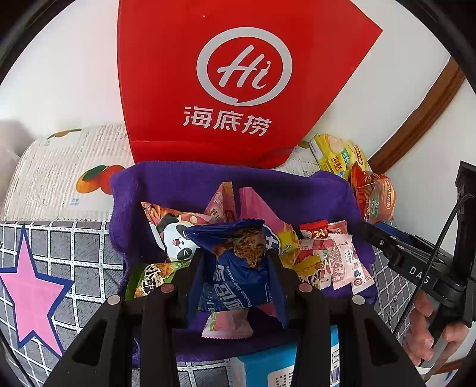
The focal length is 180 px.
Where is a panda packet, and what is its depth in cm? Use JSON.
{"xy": [167, 223], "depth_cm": 14.6}
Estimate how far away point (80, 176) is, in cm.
19.1
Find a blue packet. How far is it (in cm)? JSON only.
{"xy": [237, 282], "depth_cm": 10.6}
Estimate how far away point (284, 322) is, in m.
0.066
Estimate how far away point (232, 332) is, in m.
0.147
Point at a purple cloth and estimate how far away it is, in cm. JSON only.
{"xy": [182, 186], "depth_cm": 20.7}
